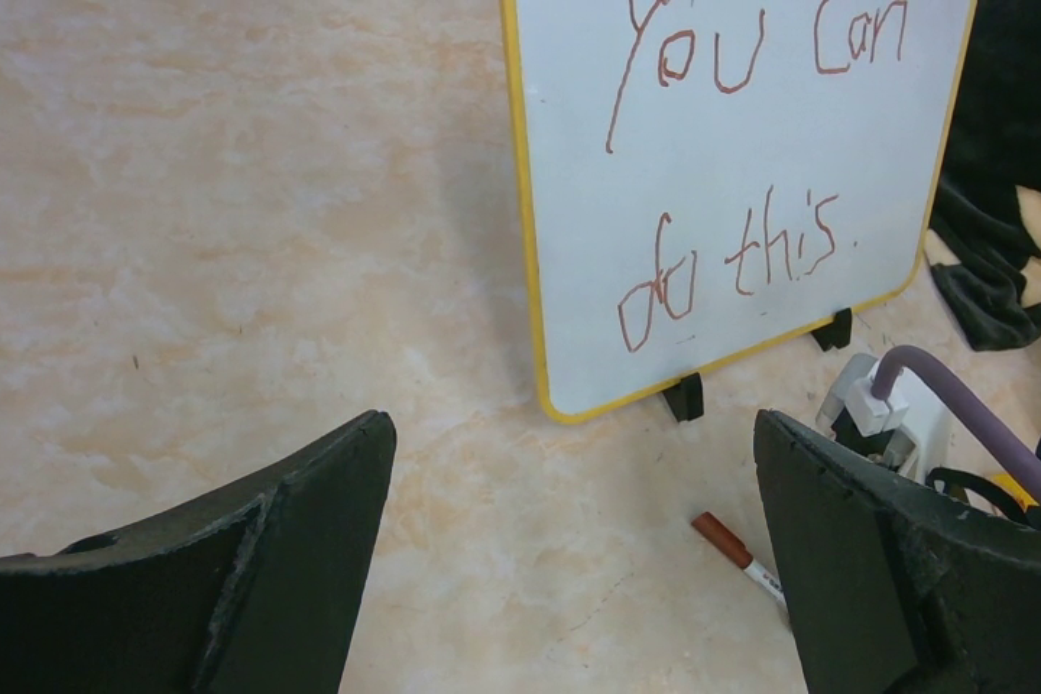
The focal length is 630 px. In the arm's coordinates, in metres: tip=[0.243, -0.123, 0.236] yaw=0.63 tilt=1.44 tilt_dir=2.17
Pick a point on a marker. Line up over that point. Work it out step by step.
Marker: at (709, 527)
Spot straight below the gripper: (469, 600)
Offset right in the image: about 0.142 m
Offset up in the image: about 0.049 m
Image right, in the arm's axes = (cos(yaw), sin(yaw)) = (cos(0.63), sin(0.63)) = (0.808, 0.589)
Image up, in the arm's axes = (-sin(yaw), cos(yaw)) = (-0.589, 0.808)
Move = offset right * image right + offset up * image up = 0.142 * (0.808, 0.589) + 0.049 * (-0.589, 0.808) = (0.086, 0.123) m
New position = tip + move = (0.243, -0.123) + (0.086, 0.123) = (0.329, 0.000) m
Length of the move = sqrt(0.086^2 + 0.123^2) = 0.150 m
Lined up before moving (within 0.02 m)? 0.150 >= 0.02, so no
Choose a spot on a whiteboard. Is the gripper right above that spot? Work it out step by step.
Whiteboard: at (730, 123)
Spot straight below the gripper: (469, 600)
Offset right in the image: about 0.107 m
Offset up in the image: about 0.229 m
Image right, in the arm's axes = (cos(yaw), sin(yaw)) = (cos(0.63), sin(0.63)) = (0.808, 0.589)
Image up, in the arm's axes = (-sin(yaw), cos(yaw)) = (-0.589, 0.808)
Move = offset right * image right + offset up * image up = 0.107 * (0.808, 0.589) + 0.229 * (-0.589, 0.808) = (-0.048, 0.248) m
New position = tip + move = (0.243, -0.123) + (-0.048, 0.248) = (0.195, 0.125) m
Length of the move = sqrt((-0.048)^2 + 0.248^2) = 0.253 m
Lined up (within 0.02 m)? 0.253 >= 0.02, so no
